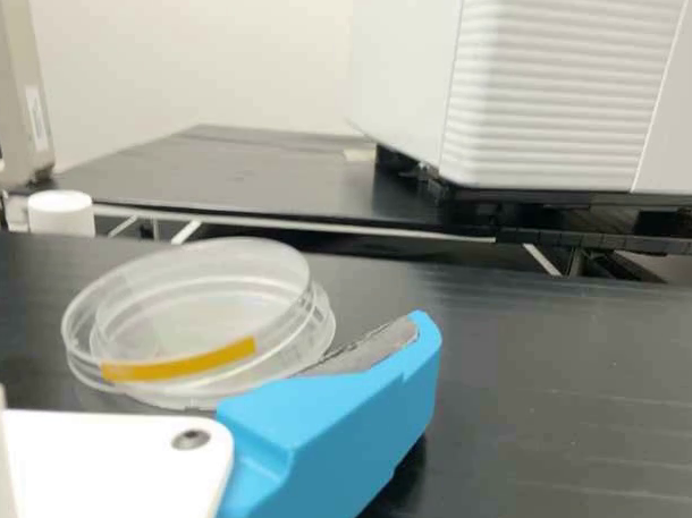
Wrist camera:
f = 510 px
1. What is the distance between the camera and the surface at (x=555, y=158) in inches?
12.7 in
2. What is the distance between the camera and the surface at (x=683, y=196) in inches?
13.5 in
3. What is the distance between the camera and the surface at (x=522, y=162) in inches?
12.7 in
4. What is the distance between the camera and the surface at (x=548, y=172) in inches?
12.8 in
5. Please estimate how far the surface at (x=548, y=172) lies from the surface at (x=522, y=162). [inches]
0.8 in
